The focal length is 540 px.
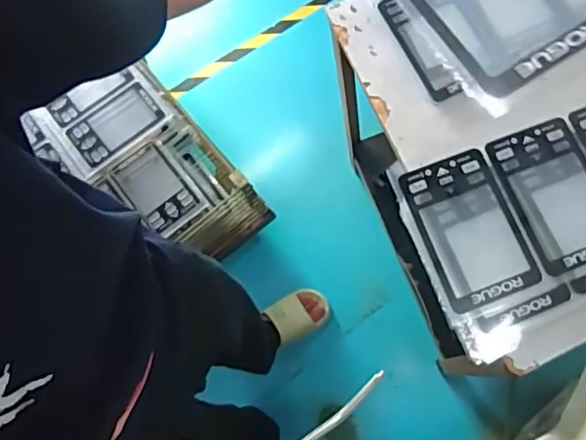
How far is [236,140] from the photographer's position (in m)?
1.748

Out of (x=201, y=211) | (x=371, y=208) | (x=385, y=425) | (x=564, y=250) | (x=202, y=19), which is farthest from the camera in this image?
(x=202, y=19)

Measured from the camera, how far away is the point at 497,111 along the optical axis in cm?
73.2

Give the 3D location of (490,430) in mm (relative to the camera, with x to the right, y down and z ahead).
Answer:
(484, 506, 1282)

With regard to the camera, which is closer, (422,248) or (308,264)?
(422,248)

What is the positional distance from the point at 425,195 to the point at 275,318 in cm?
72.7

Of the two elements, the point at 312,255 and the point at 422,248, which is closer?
the point at 422,248

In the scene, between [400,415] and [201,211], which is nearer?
[201,211]

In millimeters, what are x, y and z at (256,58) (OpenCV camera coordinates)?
(-103, -507, 1713)

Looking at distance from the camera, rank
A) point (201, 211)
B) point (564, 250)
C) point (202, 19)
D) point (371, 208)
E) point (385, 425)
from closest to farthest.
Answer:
1. point (564, 250)
2. point (201, 211)
3. point (385, 425)
4. point (371, 208)
5. point (202, 19)

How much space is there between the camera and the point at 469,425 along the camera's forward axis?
4.269 ft

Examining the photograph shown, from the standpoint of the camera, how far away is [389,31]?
81.6cm

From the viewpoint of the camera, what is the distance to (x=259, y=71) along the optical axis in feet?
5.665

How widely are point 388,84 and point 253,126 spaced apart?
3.232 ft

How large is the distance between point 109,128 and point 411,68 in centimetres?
74.6

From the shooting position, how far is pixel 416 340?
1414 millimetres

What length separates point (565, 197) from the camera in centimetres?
65.4

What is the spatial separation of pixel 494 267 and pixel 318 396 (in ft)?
2.476

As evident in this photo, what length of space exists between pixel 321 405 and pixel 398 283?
1.198 feet

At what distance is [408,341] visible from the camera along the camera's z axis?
141.5cm

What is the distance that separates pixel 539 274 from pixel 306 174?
3.708 ft

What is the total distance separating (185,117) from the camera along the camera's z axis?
1.337 meters

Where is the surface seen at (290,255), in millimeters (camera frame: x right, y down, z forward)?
(7, 101, 1645)
